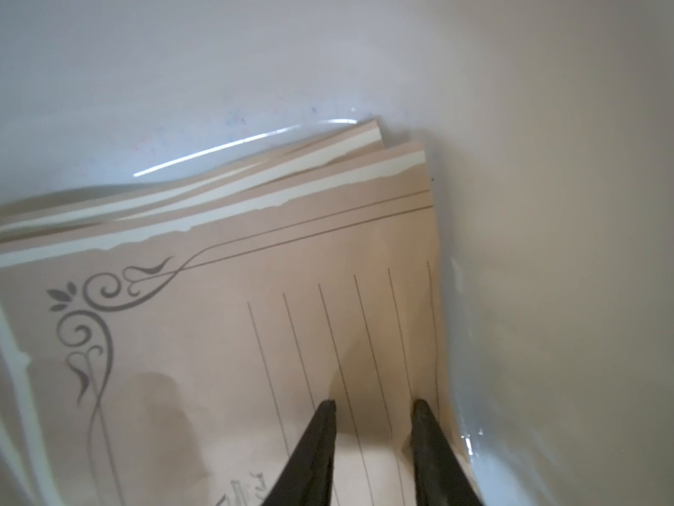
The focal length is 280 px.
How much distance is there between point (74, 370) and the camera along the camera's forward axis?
107 mm

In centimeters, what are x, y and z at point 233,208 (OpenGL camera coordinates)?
(-3.3, 1.3, -9.8)

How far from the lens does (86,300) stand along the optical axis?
0.345 ft

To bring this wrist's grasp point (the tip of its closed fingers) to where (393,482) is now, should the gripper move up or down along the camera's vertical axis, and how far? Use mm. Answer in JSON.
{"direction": "down", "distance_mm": 26}

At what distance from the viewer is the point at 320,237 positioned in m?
0.10

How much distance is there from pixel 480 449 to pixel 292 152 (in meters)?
0.12

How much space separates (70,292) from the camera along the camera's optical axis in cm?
10.5

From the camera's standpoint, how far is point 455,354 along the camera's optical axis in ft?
0.31

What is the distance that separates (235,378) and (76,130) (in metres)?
0.09

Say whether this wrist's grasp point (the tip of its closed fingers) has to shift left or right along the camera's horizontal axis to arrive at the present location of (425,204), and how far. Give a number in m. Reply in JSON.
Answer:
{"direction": "right", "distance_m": 0.018}

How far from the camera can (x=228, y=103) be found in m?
0.10

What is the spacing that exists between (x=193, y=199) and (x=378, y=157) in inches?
2.44

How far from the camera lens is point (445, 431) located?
0.10 metres

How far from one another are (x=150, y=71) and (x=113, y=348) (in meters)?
0.09

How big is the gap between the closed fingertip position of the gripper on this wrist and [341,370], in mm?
17

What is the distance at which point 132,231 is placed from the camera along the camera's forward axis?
10.1cm

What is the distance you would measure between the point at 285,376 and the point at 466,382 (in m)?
0.06

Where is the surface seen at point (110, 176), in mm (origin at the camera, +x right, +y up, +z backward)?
(-73, 23, -102)

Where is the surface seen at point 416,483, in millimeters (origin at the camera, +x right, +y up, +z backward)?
(24, -64, -81)

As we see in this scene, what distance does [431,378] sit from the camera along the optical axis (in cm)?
9.7

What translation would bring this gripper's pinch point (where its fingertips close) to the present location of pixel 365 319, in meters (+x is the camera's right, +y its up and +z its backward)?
(-0.001, 0.030, -0.003)
